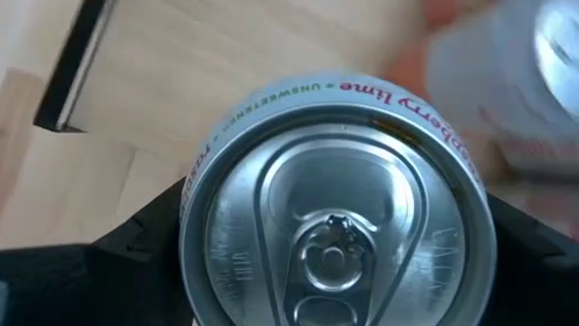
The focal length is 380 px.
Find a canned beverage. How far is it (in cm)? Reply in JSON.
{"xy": [338, 235], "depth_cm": 7.1}
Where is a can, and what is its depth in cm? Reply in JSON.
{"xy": [535, 70], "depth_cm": 13.9}
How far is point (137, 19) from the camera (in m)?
0.23
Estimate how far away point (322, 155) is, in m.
0.07
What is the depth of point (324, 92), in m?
0.07
